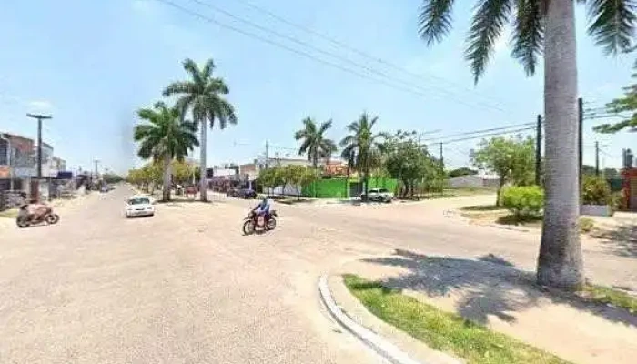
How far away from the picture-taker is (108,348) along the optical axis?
6.12 meters

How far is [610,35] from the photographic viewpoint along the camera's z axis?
11625mm

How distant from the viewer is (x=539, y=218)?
27484 millimetres

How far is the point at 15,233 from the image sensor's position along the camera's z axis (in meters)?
23.9

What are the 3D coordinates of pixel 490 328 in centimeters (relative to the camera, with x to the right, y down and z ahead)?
(246, 209, 745)

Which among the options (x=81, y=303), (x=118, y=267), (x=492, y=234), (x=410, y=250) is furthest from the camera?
(x=492, y=234)

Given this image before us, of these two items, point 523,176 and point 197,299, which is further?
point 523,176

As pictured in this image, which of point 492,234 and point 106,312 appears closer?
point 106,312

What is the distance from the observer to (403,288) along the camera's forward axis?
9422 mm

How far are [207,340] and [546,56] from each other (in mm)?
8916

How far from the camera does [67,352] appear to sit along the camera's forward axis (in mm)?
5953

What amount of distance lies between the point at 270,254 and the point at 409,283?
17.6 ft

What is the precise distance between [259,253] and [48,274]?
5.29 m

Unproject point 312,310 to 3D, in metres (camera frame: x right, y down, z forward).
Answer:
(-0.09, 2.00, 8.06)

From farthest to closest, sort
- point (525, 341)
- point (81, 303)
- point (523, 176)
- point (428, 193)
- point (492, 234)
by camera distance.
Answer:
point (428, 193) > point (523, 176) > point (492, 234) > point (81, 303) > point (525, 341)

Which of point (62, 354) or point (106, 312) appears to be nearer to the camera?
point (62, 354)

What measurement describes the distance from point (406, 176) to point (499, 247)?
118 ft

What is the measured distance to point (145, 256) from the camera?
14.1 m

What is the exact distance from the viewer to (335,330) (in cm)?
699

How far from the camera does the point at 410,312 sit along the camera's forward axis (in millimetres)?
7672

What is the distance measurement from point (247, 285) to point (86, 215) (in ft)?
97.9

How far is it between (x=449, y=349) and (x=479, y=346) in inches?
19.5

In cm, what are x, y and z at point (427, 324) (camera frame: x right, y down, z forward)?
(149, 195, 709)
